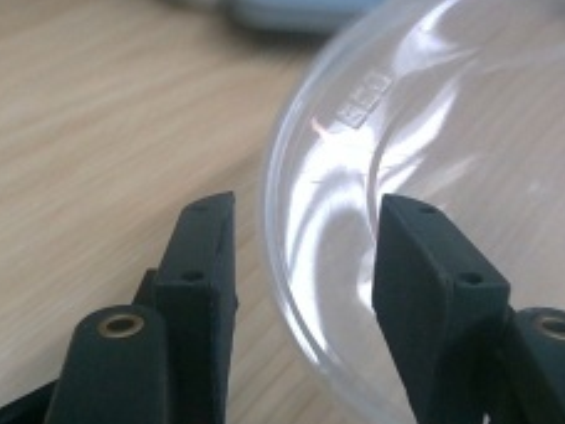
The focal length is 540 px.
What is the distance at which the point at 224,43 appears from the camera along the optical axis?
245mm

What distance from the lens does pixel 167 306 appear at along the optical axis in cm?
7.6

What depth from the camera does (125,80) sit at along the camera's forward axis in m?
0.217

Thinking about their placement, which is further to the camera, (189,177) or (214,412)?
(189,177)

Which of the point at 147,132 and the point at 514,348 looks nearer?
the point at 514,348

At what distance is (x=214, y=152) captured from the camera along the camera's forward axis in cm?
20.3

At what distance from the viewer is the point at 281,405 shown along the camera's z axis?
0.151 metres

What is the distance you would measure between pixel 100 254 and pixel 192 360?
10.1 centimetres

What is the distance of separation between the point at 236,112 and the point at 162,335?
160 mm

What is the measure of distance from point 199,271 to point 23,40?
0.615 feet

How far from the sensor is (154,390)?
0.194ft

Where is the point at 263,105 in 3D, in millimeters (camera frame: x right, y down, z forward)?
(-8, -44, 225)

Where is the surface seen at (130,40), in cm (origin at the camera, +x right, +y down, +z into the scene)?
(-6.7, -7.4, 23.3)

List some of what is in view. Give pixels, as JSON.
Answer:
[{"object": "clear plastic cup", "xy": [524, 212]}]

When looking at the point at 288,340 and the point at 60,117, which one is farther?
the point at 60,117

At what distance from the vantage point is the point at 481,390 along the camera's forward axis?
0.079 meters

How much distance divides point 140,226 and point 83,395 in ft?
0.400

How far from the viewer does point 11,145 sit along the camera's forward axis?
0.185 meters
